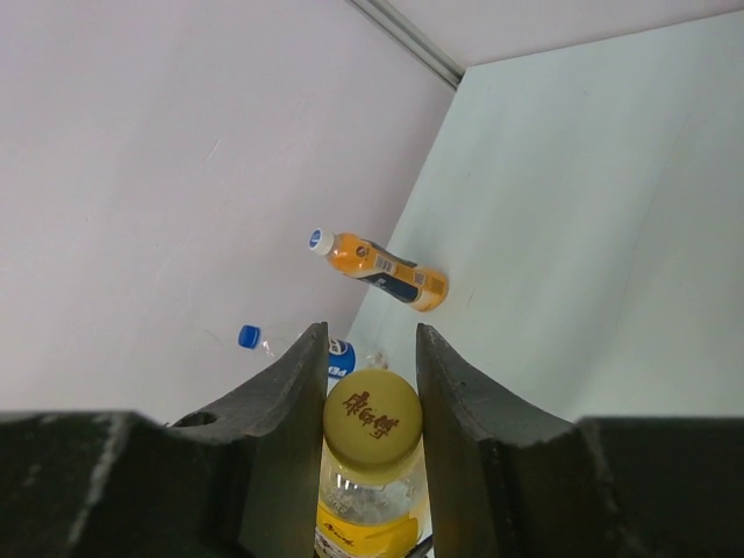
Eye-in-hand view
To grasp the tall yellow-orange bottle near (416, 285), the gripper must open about 5 centimetres.
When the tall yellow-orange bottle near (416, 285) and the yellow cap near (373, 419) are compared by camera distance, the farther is the tall yellow-orange bottle.
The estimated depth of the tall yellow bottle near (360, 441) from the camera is 12 centimetres.
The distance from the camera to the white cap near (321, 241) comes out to 57 centimetres.
